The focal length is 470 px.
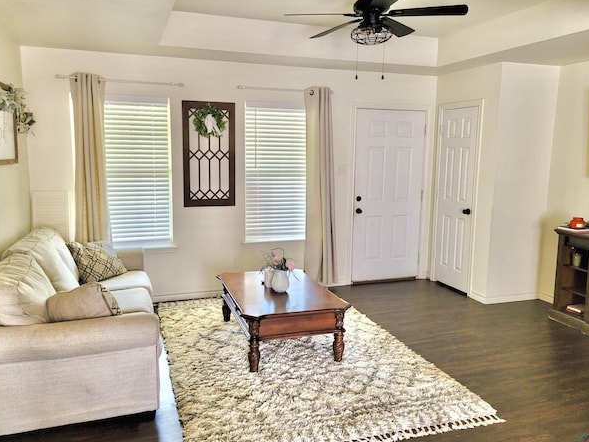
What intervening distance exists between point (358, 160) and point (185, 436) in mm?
3820

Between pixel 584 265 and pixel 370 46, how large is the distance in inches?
118

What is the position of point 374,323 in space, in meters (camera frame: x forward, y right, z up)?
(4.40, 0.75, -0.96)

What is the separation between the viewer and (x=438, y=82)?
18.8 feet

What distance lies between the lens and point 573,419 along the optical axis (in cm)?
286

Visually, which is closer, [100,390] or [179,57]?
[100,390]

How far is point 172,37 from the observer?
14.0 feet

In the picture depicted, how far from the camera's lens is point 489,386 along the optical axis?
3258 mm

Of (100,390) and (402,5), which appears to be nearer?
(100,390)

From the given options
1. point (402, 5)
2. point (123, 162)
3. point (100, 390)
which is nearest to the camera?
point (100, 390)

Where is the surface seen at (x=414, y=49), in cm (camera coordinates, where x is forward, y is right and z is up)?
(511, 130, 186)

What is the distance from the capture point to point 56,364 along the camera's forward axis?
2.56m

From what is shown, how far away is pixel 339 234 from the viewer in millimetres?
5633

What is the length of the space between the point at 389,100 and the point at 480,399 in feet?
12.0

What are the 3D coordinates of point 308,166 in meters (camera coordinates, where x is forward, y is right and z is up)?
(5.29, 0.16, 0.61)

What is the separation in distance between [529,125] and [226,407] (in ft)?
13.7

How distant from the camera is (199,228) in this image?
5092 millimetres

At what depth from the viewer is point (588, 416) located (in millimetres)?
2902

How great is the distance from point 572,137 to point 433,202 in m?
1.66

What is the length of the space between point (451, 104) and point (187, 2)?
3170 millimetres

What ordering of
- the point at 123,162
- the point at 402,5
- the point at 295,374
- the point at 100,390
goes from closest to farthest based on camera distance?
1. the point at 100,390
2. the point at 295,374
3. the point at 402,5
4. the point at 123,162

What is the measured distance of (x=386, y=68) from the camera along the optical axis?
17.4 feet

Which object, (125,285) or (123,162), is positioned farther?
(123,162)
